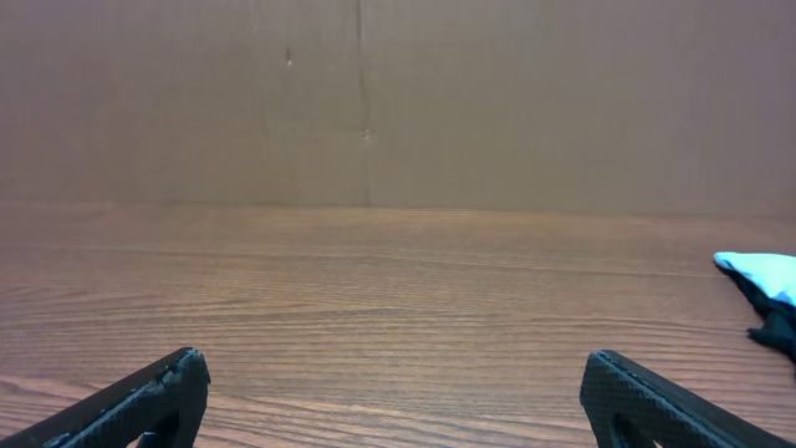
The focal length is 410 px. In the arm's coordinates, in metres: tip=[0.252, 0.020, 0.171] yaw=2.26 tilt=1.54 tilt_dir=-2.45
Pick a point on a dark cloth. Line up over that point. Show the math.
Dark cloth: pixel (776, 326)
Spot straight below the gripper: below the image
Gap right in the image ≈ 0.335 m
Gap up in the image ≈ 0.210 m
Image right, in the arm's axes = (cos(yaw), sin(yaw)) = (cos(2.26), sin(2.26)) = (-0.636, 0.772)
Image up, in the arm's axes = (-sin(yaw), cos(yaw)) = (-0.772, -0.636)
Move = gap right × image right + gap up × image up = 0.335 × (-0.636, 0.772) + 0.210 × (-0.772, -0.636) = (-0.375, 0.125) m
Target = tip + move = (0.252, 0.020) + (-0.375, 0.125) = (-0.123, 0.145) m
Distance to move = √((-0.375)² + 0.125²) = 0.395 m
Already lined up (within 0.02 m)? 0.395 ≥ 0.02, so no
